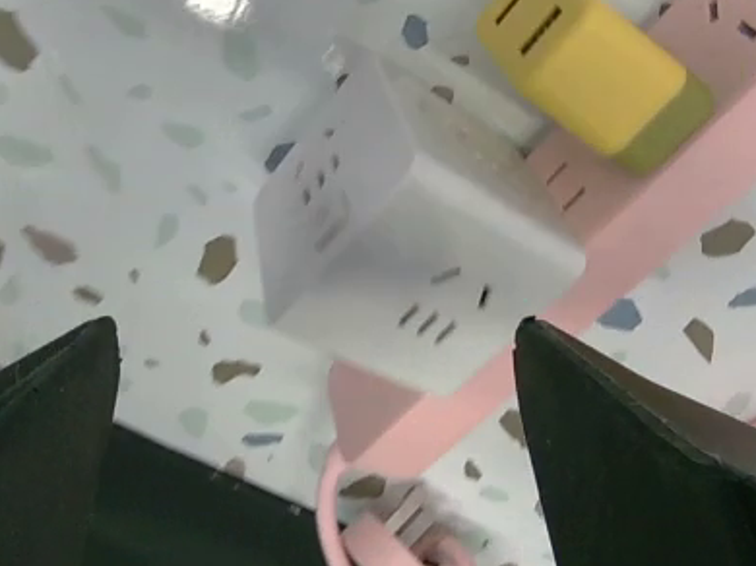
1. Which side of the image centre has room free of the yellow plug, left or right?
left
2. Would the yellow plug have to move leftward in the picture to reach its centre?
yes
